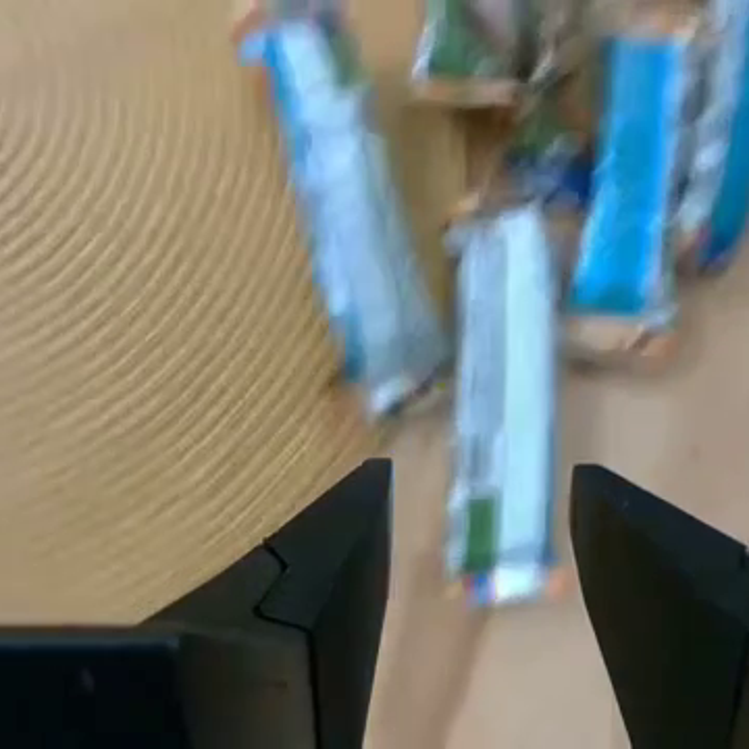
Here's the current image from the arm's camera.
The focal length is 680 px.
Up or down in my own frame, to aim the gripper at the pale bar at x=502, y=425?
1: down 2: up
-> 1
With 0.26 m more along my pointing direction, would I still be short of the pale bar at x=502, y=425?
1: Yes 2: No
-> 2
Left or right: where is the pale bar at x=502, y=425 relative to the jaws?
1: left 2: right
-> 2
